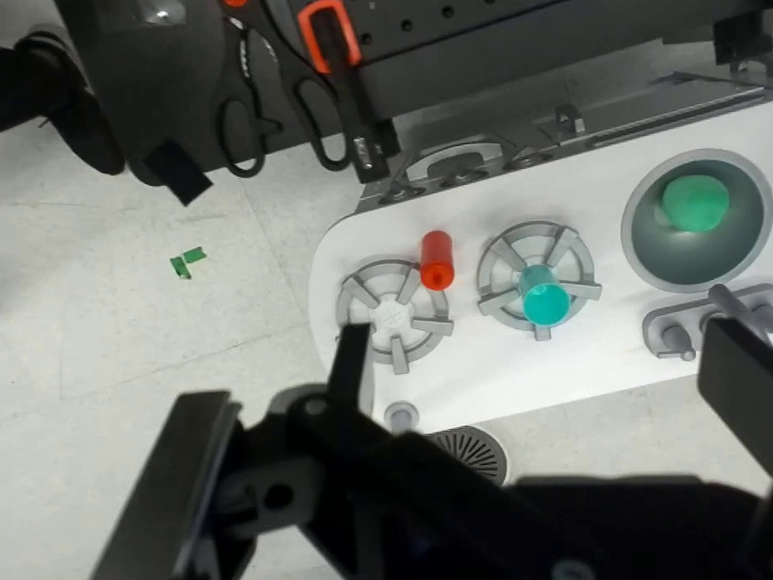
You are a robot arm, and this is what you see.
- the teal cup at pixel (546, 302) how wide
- 4.6 cm
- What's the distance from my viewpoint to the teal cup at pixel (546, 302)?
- 64.7 cm
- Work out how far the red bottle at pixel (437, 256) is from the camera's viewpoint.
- 64.6 cm
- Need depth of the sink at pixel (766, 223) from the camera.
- 69.6 cm
